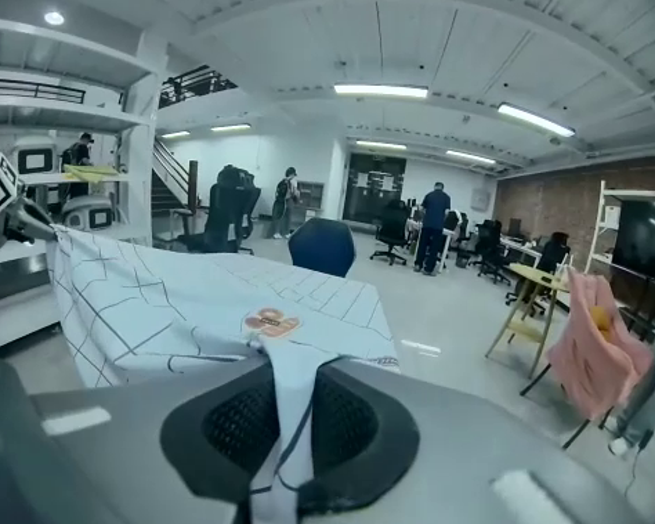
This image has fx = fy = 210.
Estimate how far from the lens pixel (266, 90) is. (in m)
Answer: Roughly 2.83 metres.
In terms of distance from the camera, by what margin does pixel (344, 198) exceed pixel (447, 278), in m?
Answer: It's 1.73 metres farther away.
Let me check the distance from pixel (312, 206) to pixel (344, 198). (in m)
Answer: roughly 1.03 metres
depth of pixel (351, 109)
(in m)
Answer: About 3.48 metres from the camera.
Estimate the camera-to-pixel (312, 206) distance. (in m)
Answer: Roughly 4.35 metres.
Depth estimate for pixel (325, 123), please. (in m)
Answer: It's roughly 3.95 metres from the lens.
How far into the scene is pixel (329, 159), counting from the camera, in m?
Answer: Around 4.10 metres.
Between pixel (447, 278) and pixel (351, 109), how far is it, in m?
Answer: My estimate is 3.52 metres.
